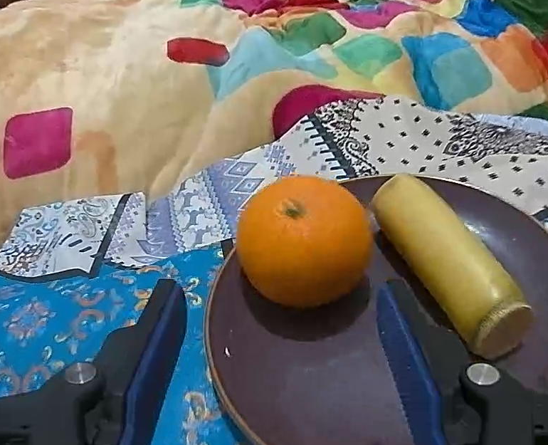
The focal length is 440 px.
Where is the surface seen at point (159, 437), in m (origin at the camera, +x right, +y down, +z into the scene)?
(-0.053, 0.101, 0.182)

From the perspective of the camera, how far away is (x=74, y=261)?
1.042 ft

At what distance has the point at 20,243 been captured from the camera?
35.3cm

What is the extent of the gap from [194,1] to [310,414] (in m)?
0.718

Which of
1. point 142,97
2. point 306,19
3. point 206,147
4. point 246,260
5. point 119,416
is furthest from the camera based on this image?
point 306,19

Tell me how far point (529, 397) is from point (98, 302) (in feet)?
0.735

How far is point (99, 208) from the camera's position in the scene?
0.372 meters

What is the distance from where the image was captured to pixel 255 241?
20.6 centimetres

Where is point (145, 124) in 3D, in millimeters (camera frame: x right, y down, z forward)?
(-134, -100, 435)

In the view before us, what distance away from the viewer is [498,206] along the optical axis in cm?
23.8

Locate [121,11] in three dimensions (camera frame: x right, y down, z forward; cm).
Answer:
(-27.6, -36.9, 68.0)

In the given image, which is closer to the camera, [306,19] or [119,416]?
[119,416]

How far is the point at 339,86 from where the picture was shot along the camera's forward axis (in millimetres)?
449

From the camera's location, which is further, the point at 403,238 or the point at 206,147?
the point at 206,147

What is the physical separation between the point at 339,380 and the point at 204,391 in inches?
2.50

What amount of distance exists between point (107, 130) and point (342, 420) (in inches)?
14.60

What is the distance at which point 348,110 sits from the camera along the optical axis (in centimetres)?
38.7

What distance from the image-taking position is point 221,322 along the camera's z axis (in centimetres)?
20.8

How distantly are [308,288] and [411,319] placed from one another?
4.18 inches

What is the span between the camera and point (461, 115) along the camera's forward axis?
0.361m

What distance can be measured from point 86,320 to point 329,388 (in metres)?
0.138

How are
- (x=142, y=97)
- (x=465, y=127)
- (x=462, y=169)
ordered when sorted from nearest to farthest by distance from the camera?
(x=462, y=169), (x=465, y=127), (x=142, y=97)

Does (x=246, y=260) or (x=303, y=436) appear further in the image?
(x=246, y=260)
